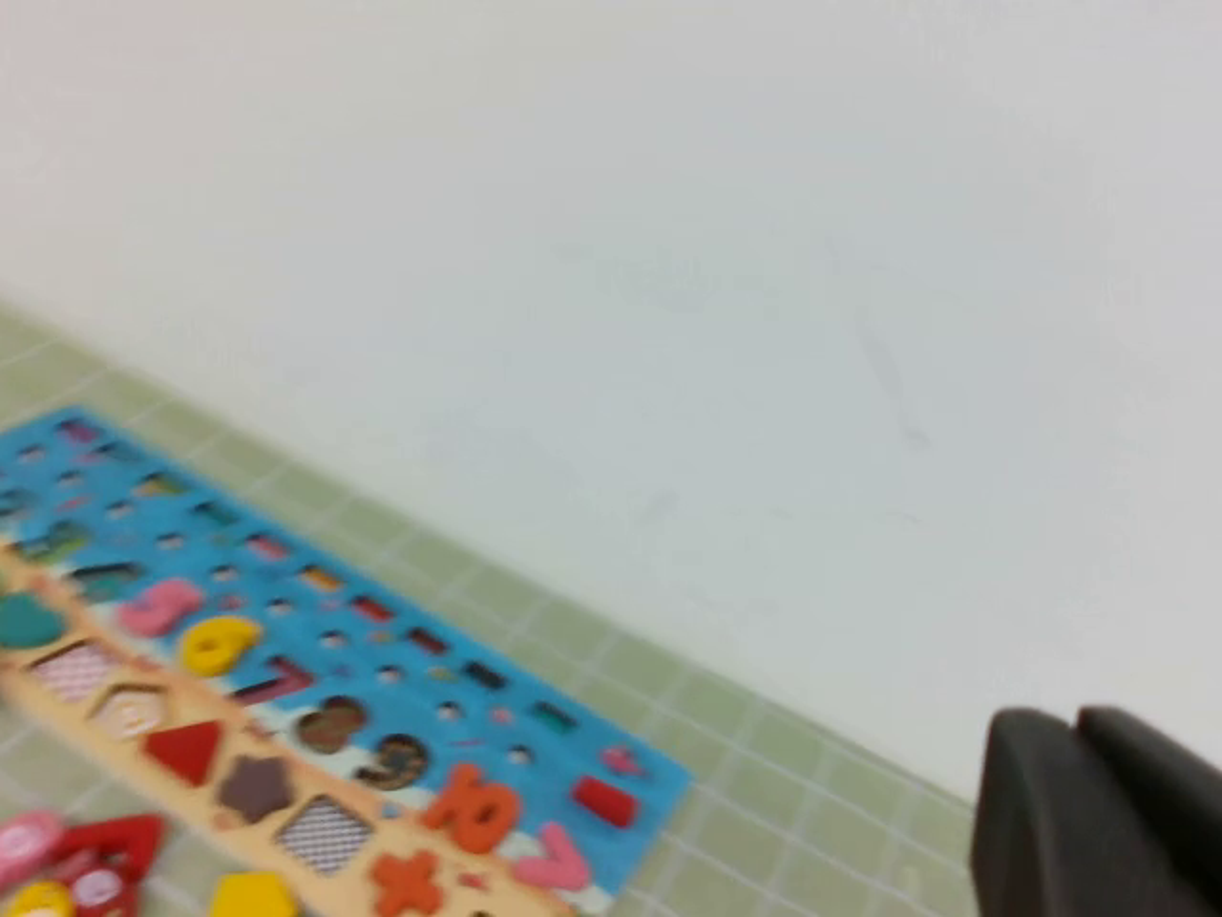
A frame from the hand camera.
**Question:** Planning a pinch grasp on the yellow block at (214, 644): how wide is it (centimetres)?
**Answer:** 4.1

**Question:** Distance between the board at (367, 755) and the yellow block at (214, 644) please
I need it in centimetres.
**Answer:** 10.4

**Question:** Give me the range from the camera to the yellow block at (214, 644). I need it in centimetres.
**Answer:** 60.3

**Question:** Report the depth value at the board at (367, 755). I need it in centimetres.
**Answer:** 57.3

